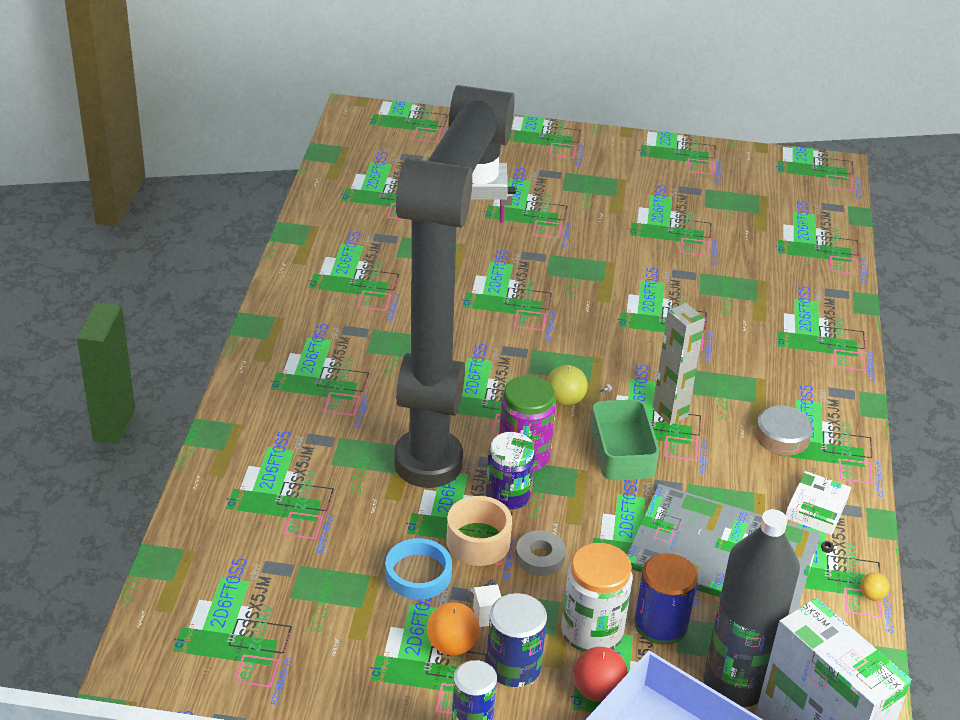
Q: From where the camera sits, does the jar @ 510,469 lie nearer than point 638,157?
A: Yes.
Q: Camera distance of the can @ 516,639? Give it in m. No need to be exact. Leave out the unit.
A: 2.0
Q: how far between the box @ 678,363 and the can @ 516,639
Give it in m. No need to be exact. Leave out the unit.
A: 0.6
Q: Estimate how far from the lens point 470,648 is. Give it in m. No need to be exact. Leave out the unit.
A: 2.1
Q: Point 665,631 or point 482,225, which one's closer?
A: point 665,631
